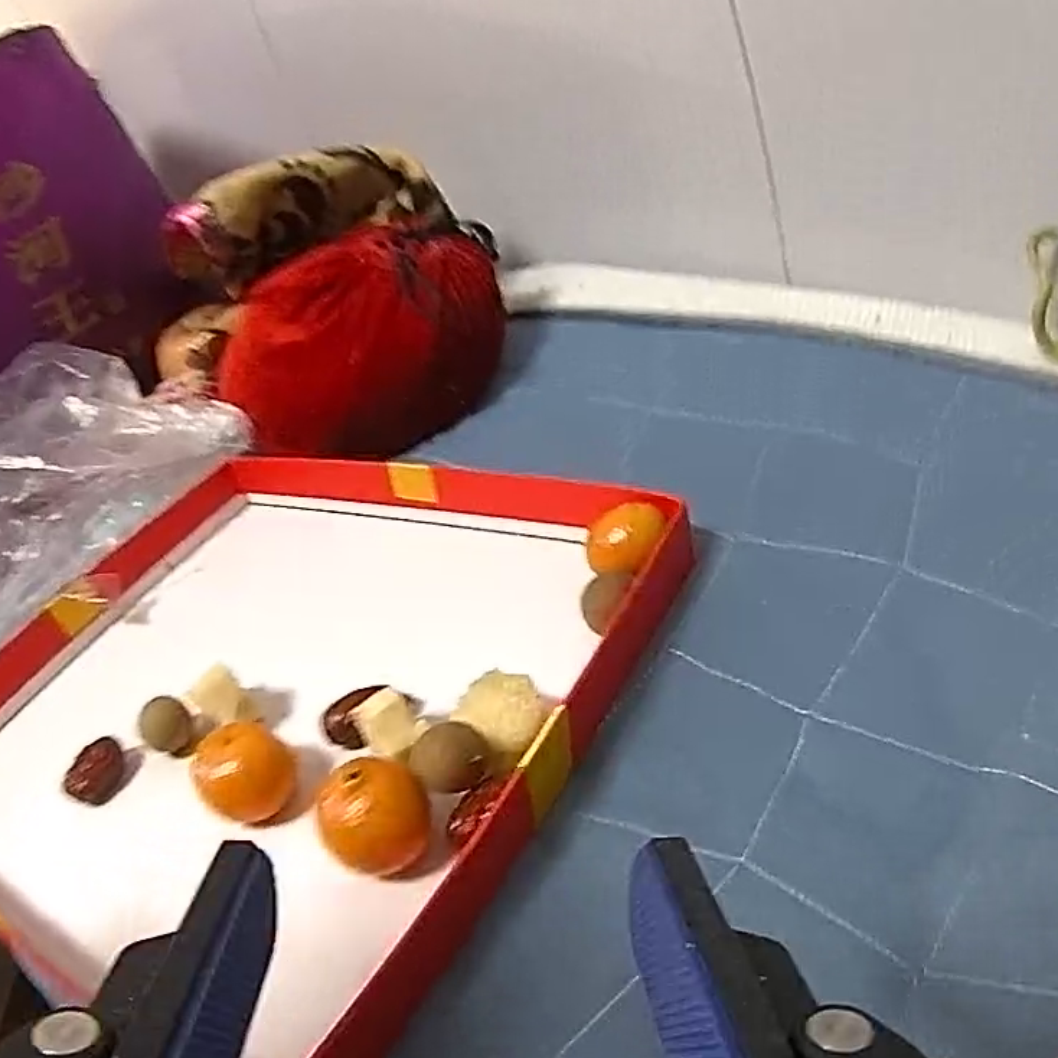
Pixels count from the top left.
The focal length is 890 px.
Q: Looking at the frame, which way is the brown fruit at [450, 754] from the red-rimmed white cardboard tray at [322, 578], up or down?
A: Down.
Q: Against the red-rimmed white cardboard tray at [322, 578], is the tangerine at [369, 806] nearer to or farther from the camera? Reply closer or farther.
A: Closer.
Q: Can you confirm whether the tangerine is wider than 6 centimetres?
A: No.
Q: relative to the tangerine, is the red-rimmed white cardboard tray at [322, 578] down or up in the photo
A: Up.
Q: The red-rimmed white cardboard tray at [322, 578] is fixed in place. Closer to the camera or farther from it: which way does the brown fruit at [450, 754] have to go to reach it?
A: Farther.
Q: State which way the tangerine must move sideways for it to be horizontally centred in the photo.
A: Right.
